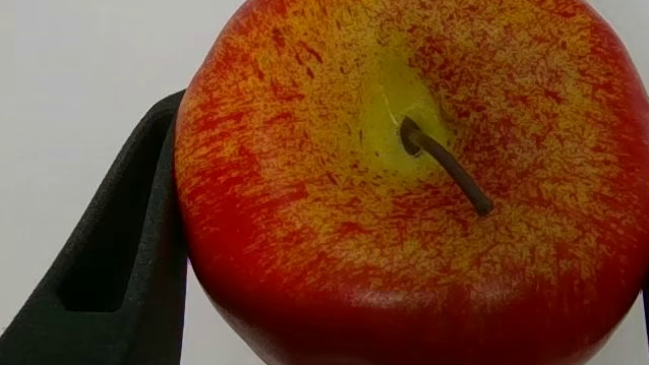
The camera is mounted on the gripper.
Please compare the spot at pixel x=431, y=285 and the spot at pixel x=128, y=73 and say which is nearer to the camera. The spot at pixel x=431, y=285
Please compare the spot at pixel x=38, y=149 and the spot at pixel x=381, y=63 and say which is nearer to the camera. The spot at pixel x=381, y=63
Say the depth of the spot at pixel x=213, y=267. Roughly 0.094 meters
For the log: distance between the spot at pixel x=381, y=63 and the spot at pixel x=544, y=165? Roughly 0.027 meters
